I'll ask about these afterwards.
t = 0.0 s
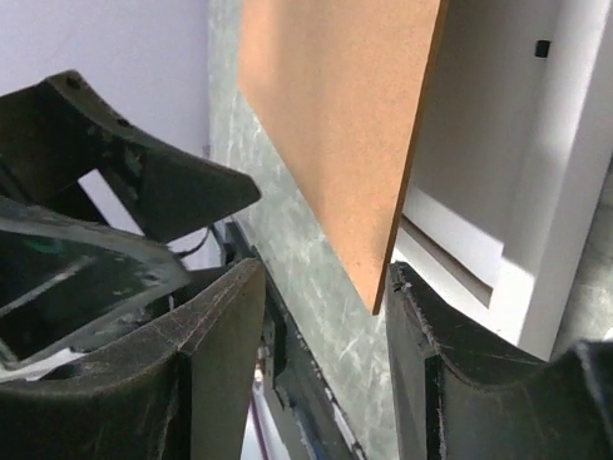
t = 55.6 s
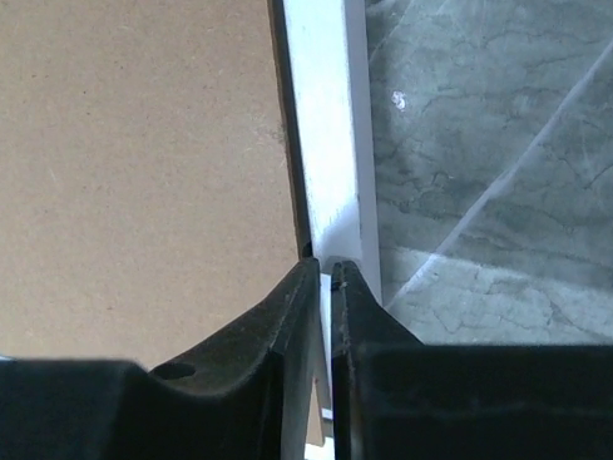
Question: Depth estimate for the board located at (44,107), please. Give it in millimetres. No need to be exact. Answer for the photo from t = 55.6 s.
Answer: 173

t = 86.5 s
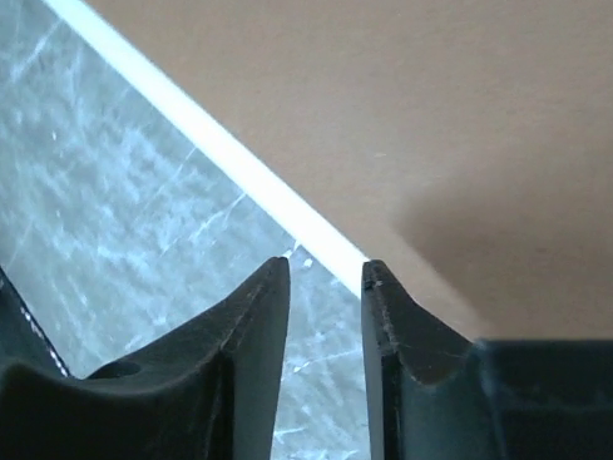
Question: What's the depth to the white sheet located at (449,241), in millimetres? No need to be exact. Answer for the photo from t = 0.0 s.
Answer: 208

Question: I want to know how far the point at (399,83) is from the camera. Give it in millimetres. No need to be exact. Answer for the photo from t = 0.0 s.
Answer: 135

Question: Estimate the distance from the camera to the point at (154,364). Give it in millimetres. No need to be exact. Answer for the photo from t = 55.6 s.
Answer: 216

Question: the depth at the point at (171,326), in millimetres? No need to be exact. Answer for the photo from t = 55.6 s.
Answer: 202

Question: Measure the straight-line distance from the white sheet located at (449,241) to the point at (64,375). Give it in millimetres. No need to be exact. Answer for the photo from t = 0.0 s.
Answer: 161

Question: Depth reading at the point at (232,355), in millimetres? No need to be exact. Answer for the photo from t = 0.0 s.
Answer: 108

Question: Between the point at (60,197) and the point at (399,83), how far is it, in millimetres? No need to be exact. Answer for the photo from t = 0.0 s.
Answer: 199

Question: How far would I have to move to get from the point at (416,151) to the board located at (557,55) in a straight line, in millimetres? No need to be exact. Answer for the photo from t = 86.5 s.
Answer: 51

